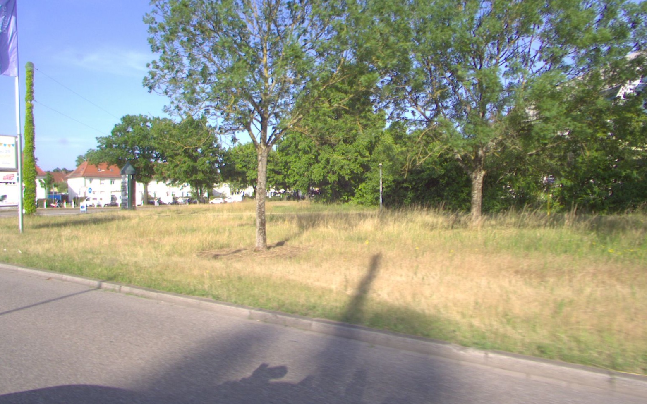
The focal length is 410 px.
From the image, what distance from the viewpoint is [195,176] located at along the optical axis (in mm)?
47074

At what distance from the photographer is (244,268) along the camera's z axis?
340 inches

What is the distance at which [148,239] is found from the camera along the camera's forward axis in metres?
15.4

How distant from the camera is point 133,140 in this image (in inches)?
2396

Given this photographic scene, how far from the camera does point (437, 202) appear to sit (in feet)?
95.9

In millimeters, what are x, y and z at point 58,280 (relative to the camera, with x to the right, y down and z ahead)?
(-5310, 1508, 7997)

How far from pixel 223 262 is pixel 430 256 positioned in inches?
202

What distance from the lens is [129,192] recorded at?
42.8m

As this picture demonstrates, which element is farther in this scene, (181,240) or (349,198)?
(349,198)

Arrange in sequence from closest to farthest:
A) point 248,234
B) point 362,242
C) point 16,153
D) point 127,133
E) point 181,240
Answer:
point 362,242
point 181,240
point 248,234
point 16,153
point 127,133

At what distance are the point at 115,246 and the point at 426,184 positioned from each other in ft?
70.9

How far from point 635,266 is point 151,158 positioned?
63722mm

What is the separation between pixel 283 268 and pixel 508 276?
4.64 metres

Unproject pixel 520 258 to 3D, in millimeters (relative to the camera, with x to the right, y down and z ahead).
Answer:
(4615, 1266, 9631)

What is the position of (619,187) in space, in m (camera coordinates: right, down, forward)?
(17.13, -0.80, 23.89)

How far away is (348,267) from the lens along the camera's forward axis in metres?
9.37

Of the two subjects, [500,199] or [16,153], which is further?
[500,199]

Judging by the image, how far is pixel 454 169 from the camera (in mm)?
27791

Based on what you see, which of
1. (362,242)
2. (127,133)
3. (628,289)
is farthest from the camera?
(127,133)

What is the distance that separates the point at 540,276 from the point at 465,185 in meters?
21.7

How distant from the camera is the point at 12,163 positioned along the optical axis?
733 inches

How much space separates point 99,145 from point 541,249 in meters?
60.9

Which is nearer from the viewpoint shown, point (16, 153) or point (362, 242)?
point (362, 242)
